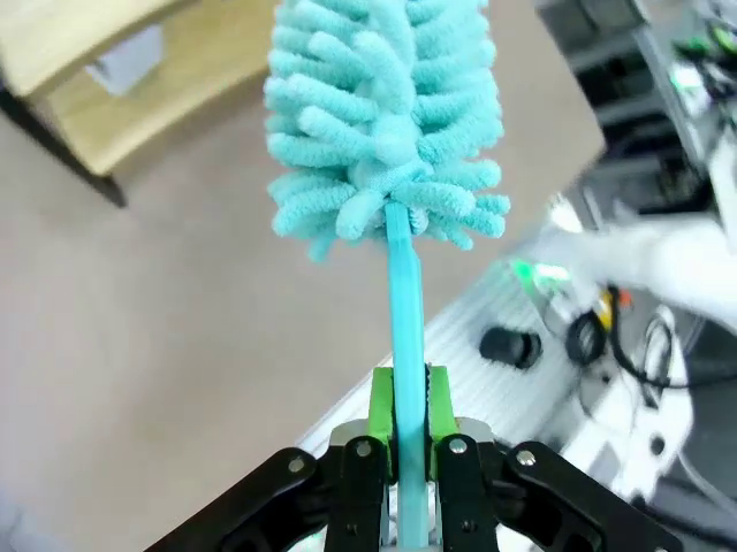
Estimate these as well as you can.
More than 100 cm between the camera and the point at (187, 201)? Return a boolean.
false
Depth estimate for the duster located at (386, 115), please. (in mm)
Estimated at 109 mm.
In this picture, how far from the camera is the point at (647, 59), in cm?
About 118.8 cm.
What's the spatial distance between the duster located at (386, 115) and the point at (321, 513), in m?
Close to 0.107 m.
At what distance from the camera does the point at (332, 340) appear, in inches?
The point at (332, 340) sits about 21.2 in away.
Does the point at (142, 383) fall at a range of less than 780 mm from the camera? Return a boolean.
true
